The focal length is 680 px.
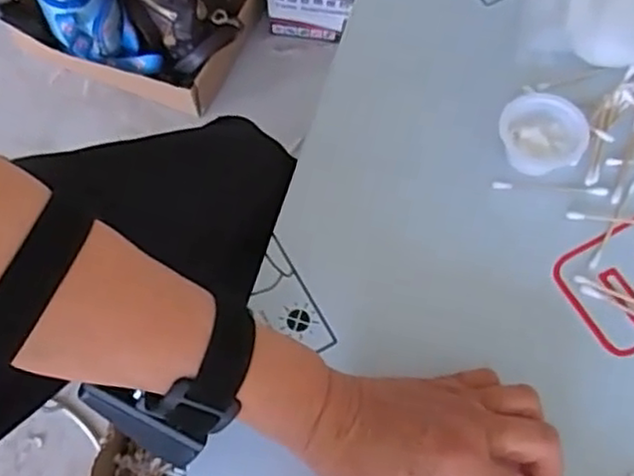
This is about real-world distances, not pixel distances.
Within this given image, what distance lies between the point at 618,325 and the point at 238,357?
23.3 centimetres

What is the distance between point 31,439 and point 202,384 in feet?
2.030

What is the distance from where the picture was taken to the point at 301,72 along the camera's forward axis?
3.521ft

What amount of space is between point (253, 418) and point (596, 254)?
0.240m

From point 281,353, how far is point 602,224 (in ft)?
0.751

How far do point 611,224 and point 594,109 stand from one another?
0.277ft

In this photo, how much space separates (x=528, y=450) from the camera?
337 millimetres

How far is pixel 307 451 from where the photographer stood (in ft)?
1.082

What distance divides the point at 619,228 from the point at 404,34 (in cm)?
20.6

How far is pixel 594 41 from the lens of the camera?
1.576ft

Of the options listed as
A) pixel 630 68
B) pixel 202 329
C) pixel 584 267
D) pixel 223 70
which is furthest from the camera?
pixel 223 70

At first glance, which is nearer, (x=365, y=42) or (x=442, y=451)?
(x=442, y=451)

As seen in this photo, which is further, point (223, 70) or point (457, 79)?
point (223, 70)

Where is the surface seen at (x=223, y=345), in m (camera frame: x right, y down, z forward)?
(-0.044, 0.051, 0.321)

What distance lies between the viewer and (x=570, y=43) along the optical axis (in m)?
0.484

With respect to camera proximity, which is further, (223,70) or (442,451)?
(223,70)

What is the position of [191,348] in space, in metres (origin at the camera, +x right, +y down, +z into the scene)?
(-0.057, 0.050, 0.306)

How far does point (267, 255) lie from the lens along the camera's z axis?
1.419 ft

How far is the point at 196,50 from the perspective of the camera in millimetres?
976

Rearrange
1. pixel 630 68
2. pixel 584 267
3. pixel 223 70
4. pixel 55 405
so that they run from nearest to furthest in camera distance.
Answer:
pixel 584 267, pixel 630 68, pixel 55 405, pixel 223 70

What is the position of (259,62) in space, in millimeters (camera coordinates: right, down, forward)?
(-90, -272, 1073)

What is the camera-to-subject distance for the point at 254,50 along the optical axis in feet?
3.541

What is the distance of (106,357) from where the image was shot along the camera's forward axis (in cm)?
29.7
